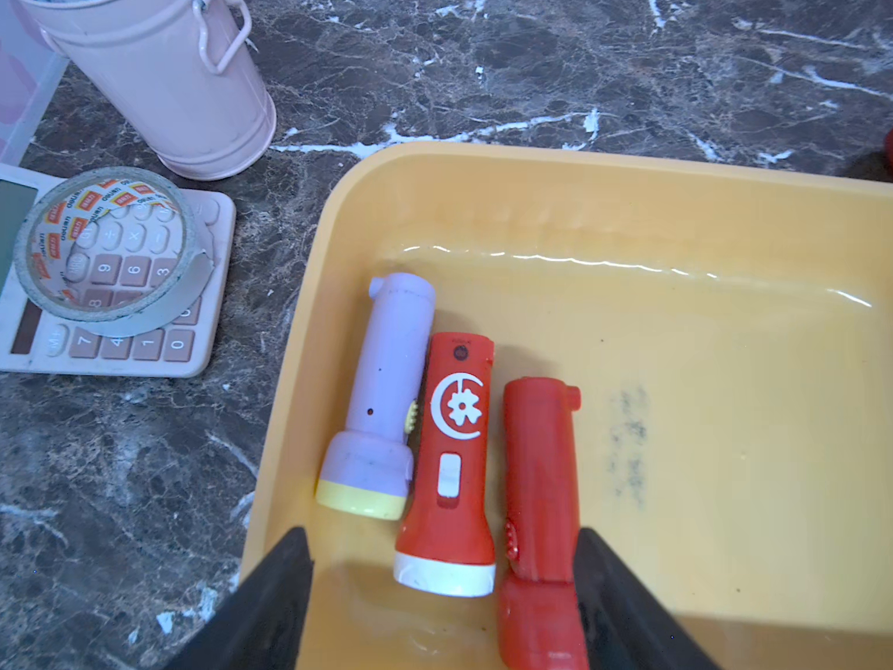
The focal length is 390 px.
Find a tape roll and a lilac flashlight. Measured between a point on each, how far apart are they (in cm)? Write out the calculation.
Tape roll: at (89, 199), depth ~ 23.6 cm
Lilac flashlight: at (369, 459), depth ~ 18.3 cm
Gap in the image plane ~ 22.0 cm
Depth gap = 23.6 - 18.3 = 5.3 cm
Distance = sqrt(gap in the image plane**2 + depth gap**2) = sqrt(22.0**2 + 5.3**2) = 22.6 cm
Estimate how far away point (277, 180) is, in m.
0.284
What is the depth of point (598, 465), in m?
0.223
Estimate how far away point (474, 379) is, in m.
0.207
